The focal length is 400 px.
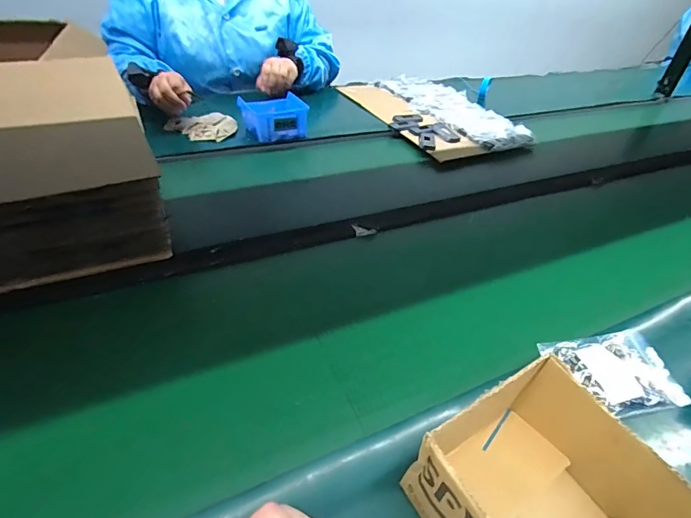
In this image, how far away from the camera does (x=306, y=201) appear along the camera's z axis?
719 mm

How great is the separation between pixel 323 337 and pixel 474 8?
2232mm

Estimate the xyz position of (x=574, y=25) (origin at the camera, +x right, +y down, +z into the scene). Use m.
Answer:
(1.264, -1.283, 2.116)

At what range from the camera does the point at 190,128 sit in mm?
875

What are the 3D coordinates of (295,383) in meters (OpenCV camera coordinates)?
(-0.053, 0.135, 0.433)

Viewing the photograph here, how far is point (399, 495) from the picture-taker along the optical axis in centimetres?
34.1

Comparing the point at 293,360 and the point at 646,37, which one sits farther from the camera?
the point at 646,37

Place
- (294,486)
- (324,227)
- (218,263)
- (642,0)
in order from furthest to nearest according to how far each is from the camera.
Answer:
(642,0) → (324,227) → (218,263) → (294,486)

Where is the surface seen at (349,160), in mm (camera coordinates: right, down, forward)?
(10, -224, 899)

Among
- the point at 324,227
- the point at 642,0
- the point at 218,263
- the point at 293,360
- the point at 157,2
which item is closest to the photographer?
the point at 293,360

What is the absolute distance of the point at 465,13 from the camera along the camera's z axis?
2073 mm

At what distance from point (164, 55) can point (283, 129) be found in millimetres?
445

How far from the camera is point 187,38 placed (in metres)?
1.034

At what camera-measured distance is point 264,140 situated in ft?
2.793

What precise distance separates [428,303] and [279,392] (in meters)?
0.227

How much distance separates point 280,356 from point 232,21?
96.4 cm

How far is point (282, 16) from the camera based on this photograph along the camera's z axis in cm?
108.5

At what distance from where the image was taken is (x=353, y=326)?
0.494 m

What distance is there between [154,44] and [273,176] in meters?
0.507

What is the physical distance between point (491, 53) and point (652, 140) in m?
1.056

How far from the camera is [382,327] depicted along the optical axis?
1.616 ft

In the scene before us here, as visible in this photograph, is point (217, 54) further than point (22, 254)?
Yes

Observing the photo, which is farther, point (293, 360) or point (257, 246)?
point (257, 246)
